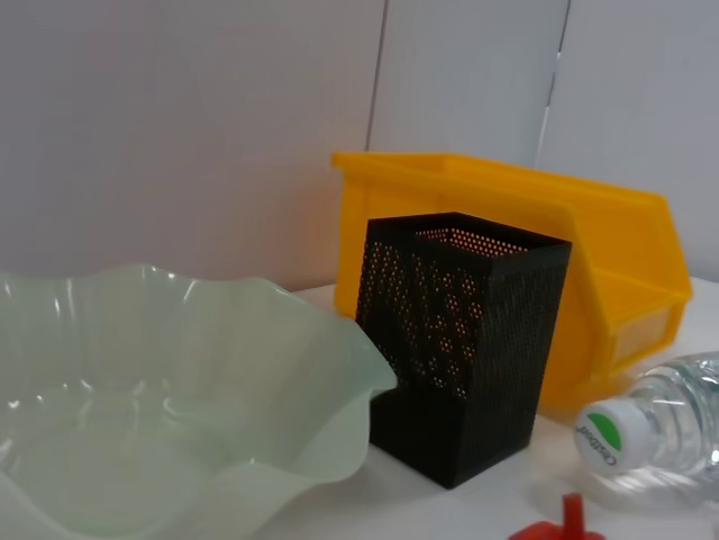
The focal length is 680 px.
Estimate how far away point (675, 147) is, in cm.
80.0
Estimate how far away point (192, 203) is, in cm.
45.5
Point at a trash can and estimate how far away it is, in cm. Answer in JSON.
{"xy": [607, 249], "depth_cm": 48.1}
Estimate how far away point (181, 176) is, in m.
0.442
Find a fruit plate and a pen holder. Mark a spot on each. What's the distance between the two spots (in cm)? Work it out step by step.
Fruit plate: pixel (170, 394), depth ≈ 35.0 cm
Pen holder: pixel (461, 339), depth ≈ 29.2 cm
Offset in the image plane ≈ 14.3 cm
Depth offset = 35.0 - 29.2 = 5.8 cm
Total distance = √(offset in the image plane² + depth offset²) = √(14.3² + 5.8²) = 15.4 cm
